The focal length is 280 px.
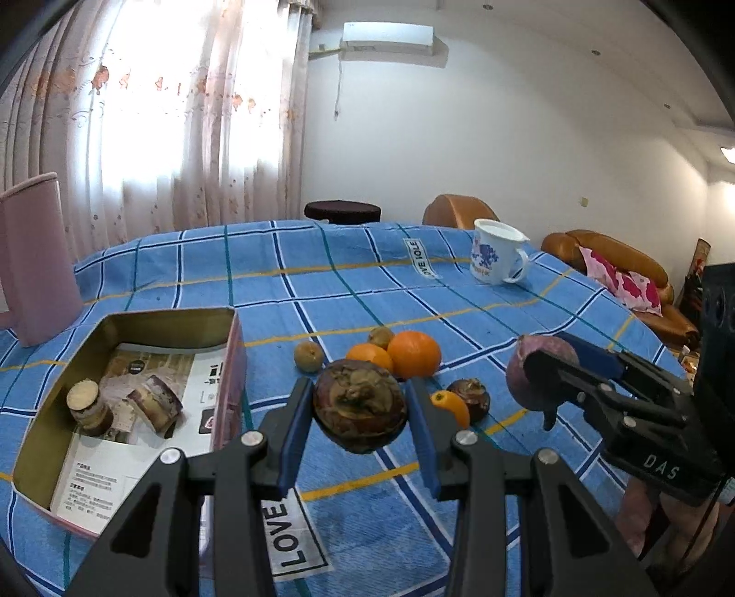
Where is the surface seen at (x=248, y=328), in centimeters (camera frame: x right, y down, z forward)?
(-11.4, 1.4, 27.3)

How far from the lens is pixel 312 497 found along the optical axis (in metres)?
0.134

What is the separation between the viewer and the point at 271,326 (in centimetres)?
28.0

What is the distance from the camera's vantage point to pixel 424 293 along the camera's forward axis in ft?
1.250

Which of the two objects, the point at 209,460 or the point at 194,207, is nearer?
the point at 209,460

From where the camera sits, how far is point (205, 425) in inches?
6.44

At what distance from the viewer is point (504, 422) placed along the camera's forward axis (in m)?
0.190

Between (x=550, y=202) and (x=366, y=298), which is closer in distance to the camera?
(x=366, y=298)

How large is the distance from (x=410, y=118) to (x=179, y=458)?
2661 mm

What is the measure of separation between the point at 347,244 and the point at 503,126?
2528mm

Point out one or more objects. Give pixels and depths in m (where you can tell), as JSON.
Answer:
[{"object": "blue checked cloth", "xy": [460, 285], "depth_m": 0.429}, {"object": "small jar", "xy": [87, 407]}]

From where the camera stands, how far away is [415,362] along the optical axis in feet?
0.717

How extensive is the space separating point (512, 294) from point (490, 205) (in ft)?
7.494

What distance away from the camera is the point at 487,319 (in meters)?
0.329

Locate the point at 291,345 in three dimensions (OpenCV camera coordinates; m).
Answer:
(-0.063, 0.029, 0.256)

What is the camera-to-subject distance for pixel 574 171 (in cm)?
190.5

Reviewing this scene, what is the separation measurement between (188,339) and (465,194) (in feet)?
8.428

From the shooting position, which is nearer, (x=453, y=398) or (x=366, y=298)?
(x=453, y=398)
